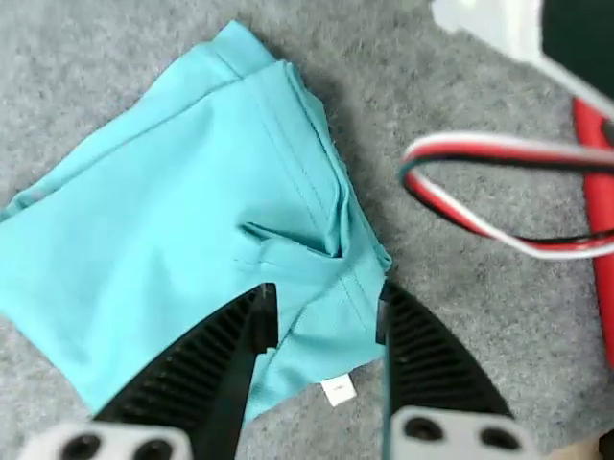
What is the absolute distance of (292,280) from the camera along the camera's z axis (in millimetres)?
210

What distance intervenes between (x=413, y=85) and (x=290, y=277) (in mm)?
105

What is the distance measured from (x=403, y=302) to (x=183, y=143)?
132 millimetres

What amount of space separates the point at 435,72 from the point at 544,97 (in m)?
0.050

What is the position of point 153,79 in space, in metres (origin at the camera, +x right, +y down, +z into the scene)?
(-0.070, -0.071, 0.215)

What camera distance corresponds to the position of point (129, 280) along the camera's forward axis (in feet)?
0.708

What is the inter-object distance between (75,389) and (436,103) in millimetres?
228

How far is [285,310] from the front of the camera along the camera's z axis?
0.212 meters

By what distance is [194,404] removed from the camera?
84mm

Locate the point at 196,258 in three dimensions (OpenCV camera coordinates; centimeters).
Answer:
(-4.8, 1.6, 21.2)

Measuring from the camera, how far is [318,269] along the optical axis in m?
0.209

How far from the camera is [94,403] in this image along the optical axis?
0.744ft

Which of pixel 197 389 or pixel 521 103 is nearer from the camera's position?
pixel 197 389

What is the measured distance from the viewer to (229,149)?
203 millimetres

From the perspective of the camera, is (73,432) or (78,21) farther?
(78,21)

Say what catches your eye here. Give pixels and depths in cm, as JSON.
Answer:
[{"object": "teal shirt", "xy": [191, 240], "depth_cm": 21.0}, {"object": "tag", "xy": [337, 392], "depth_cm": 22.0}]

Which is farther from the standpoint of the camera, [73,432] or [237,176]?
[237,176]

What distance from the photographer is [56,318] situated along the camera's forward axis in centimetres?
22.1
